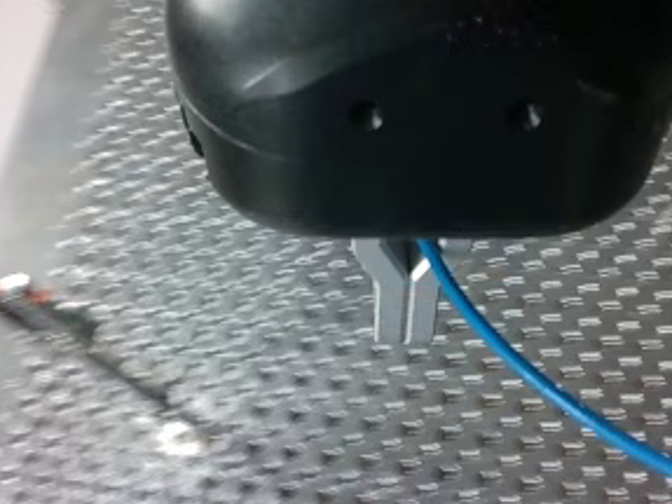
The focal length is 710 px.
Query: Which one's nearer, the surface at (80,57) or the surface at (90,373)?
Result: The surface at (90,373)
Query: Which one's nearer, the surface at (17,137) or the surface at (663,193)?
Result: The surface at (663,193)
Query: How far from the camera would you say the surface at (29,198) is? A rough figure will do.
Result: 453mm
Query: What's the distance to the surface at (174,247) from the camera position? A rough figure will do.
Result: 428mm
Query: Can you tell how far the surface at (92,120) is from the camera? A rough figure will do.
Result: 473mm
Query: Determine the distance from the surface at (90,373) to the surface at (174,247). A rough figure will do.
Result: 87mm
